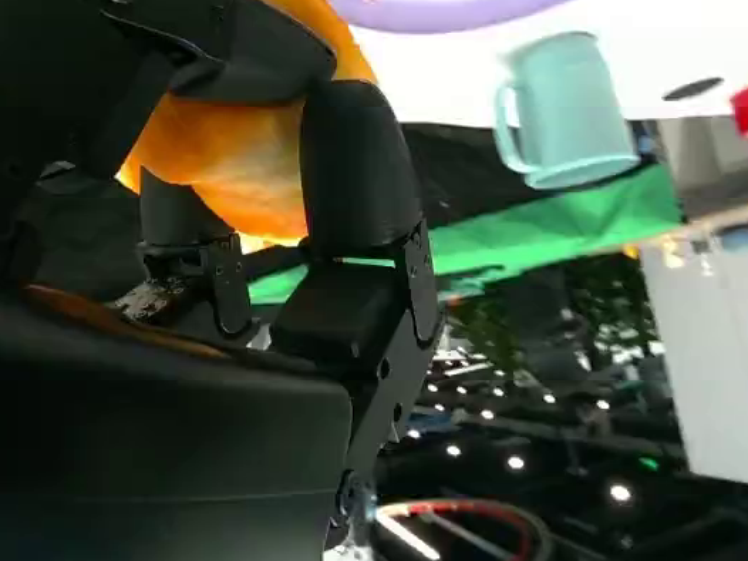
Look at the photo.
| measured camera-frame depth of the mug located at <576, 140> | 38.3 cm. |
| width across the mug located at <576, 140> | 8.7 cm. |
